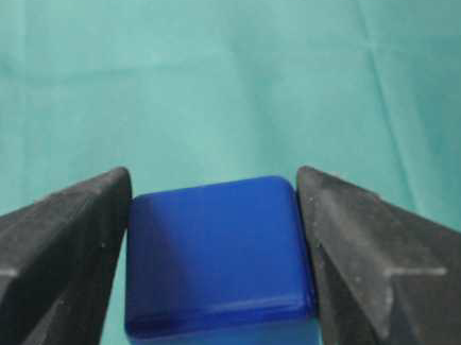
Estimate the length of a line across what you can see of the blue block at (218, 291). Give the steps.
True span: about 3.4 cm
Opposite edges: (125, 303), (311, 280)
Span in the image = sqrt((311 - 125)^2 + (303 - 280)^2) = 187 px
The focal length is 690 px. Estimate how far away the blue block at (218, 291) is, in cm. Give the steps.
Depth = focal length * true span / span in the image = 690 * 3.4 / 187 = 12.5 cm
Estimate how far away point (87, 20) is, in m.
0.460
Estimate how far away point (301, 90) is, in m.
0.446
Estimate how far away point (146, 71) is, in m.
0.448
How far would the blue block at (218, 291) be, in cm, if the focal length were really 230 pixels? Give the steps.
Depth = focal length * true span / span in the image = 230 * 3.4 / 187 = 4.2 cm
